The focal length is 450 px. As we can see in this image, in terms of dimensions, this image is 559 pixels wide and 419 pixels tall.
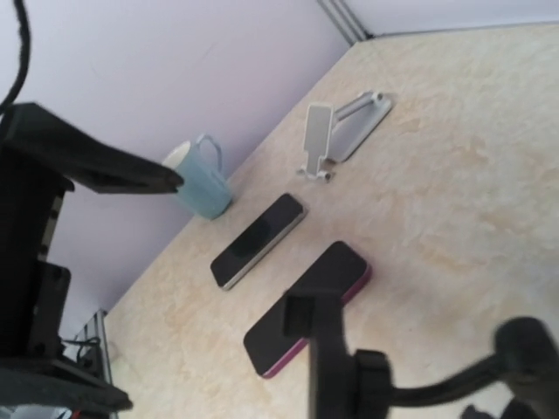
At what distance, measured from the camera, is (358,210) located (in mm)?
479

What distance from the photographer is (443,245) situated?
36.5 cm

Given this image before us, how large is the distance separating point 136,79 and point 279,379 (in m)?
0.563

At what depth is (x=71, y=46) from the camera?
2.202 ft

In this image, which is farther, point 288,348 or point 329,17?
point 329,17

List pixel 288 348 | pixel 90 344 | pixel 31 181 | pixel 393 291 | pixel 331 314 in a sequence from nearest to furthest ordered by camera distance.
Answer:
1. pixel 331 314
2. pixel 31 181
3. pixel 393 291
4. pixel 288 348
5. pixel 90 344

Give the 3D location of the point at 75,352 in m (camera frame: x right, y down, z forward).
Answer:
(-0.345, 0.246, 0.713)

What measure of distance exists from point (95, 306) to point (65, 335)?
0.285ft

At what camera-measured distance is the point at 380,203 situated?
0.461 meters

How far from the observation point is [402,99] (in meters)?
0.570

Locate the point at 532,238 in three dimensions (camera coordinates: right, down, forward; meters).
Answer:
(0.194, 0.022, 0.308)

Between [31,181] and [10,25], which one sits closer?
[31,181]

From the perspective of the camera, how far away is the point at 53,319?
0.212m

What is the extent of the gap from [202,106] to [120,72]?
157mm

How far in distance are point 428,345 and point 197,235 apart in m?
0.479

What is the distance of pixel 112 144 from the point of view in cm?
74.1

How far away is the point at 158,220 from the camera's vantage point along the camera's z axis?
808 mm

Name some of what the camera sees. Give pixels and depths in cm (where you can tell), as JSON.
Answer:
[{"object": "folding white stand", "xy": [336, 132]}, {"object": "blue mug", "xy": [202, 188], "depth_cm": 67.4}, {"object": "magenta-edged phone", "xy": [327, 272], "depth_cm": 43.0}]
